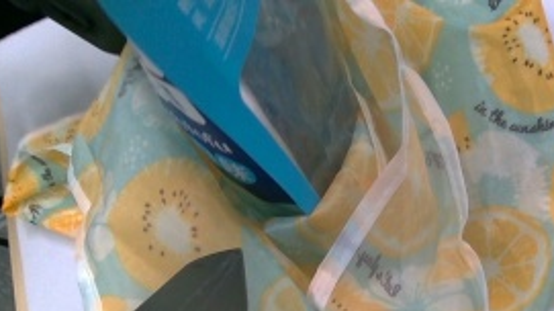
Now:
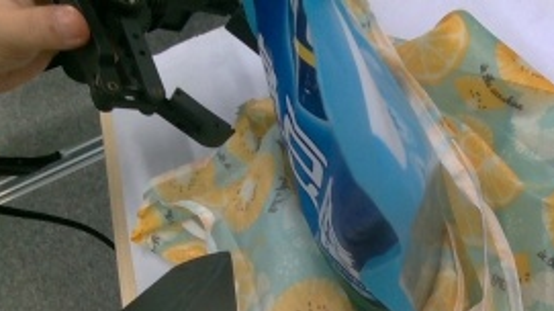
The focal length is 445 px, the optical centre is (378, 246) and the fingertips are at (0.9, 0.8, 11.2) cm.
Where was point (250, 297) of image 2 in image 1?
[96, 207]
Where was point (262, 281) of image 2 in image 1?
[108, 180]
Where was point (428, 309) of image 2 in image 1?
[334, 188]
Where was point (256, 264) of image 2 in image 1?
[105, 166]
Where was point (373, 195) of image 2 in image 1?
out of view
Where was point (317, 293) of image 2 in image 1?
[172, 176]
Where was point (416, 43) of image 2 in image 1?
out of view
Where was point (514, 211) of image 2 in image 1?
[438, 60]
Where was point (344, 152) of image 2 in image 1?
out of view
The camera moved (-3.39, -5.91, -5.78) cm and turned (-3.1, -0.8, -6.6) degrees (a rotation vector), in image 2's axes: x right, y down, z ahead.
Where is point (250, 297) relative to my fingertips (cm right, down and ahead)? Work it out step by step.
Same point in image 1: (96, 207)
Lens distortion: small
Corrected for the turn = (96, 207) rotated by (3.1, 0.8, 6.6) degrees = (110, 151)
Parallax in y = 151 - 297 = -146 px
Pixels from centre = 151 - 246 = -95 px
Depth = (focal length × move down - pixels from centre × move ahead) / parallax = (445 × (-5.91) - (-95) × (-5.78)) / (-146) = (-2629.95 - 549.1) / (-146) = -3179.05 / (-146) = 21.8 cm
Right of the camera = (x - centre x) × depth / focal length = (250 - 378) × 21.8 / 445 = -6.3 cm
Down from the camera = (y - centre y) × depth / focal length = (297 - 246) × 21.8 / 445 = 2.5 cm
Offset = (right, down, depth) - fingertips = (-6.3, 2.5, 21.8) - (0.9, 0.8, 11.2) = (-7.2, 1.7, 10.6) cm
Would the fingertips close on that exact spot? no
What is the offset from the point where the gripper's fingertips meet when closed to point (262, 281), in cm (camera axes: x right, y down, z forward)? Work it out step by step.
Same point in image 1: (108, 180)
Lens distortion: small
Corrected for the turn = (108, 180) rotated by (3.1, 0.8, 6.6) degrees = (124, 125)
Parallax in y = 125 - 281 = -156 px
Pixels from centre = 125 - 246 = -121 px
Depth = (focal length × move down - pixels from centre × move ahead) / parallax = (445 × (-5.91) - (-121) × (-5.78)) / (-156) = (-2629.95 - 699.38) / (-156) = -3329.33 / (-156) = 21.3 cm
Right of the camera = (x - centre x) × depth / focal length = (262 - 378) × 21.3 / 445 = -5.6 cm
Down from the camera = (y - centre y) × depth / focal length = (281 - 246) × 21.3 / 445 = 1.7 cm
Offset = (right, down, depth) - fingertips = (-5.6, 1.7, 21.3) - (0.9, 0.8, 11.2) = (-6.5, 0.9, 10.1) cm
Would the fingertips close on that exact spot? no
